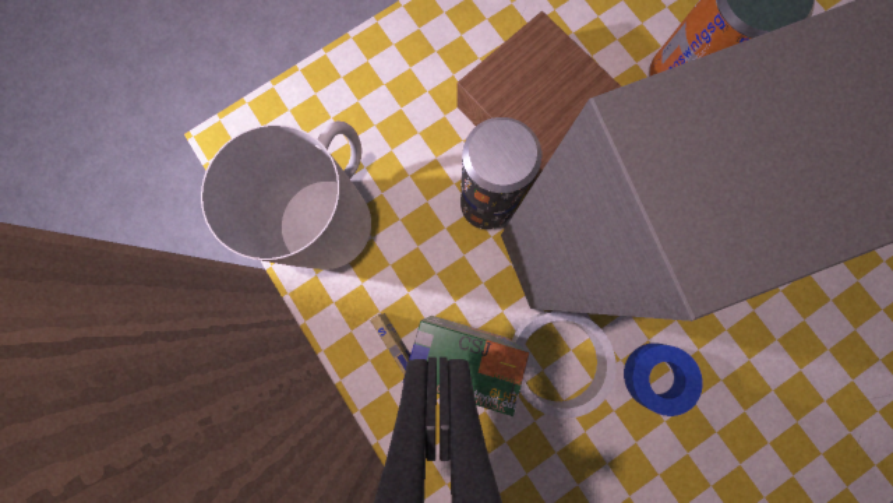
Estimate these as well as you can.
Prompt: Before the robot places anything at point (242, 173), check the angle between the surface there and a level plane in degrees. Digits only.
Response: 89

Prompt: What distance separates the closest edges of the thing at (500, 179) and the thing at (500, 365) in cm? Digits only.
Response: 9.5

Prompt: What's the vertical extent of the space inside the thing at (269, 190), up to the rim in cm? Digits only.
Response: 11.4

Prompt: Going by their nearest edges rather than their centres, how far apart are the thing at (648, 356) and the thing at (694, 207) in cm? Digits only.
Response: 6.9

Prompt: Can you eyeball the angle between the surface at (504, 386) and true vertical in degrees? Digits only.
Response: 90

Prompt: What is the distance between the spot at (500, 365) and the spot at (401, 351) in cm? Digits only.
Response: 11.2

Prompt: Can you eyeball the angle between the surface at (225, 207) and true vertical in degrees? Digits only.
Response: 1

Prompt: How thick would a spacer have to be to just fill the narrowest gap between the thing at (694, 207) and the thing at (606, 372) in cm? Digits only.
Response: 0.7

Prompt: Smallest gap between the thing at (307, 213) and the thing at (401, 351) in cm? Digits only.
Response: 6.0

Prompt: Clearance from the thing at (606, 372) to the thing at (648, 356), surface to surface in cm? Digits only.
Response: 1.7

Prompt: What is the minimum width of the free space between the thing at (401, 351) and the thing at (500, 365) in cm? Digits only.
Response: 0.4

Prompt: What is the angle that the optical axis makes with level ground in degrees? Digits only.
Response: 82

